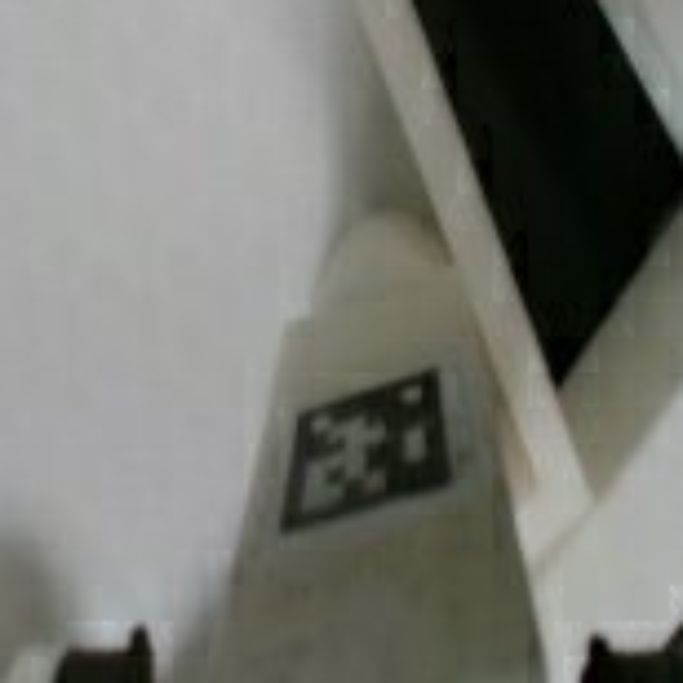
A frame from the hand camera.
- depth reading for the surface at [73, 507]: 16.0 cm
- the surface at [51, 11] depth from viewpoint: 13.9 cm
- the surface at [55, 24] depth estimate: 13.9 cm
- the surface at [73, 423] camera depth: 15.6 cm
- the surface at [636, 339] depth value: 13.6 cm
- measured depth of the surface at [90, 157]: 14.4 cm
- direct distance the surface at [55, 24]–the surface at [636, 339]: 11.9 cm
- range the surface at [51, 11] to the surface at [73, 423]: 5.1 cm
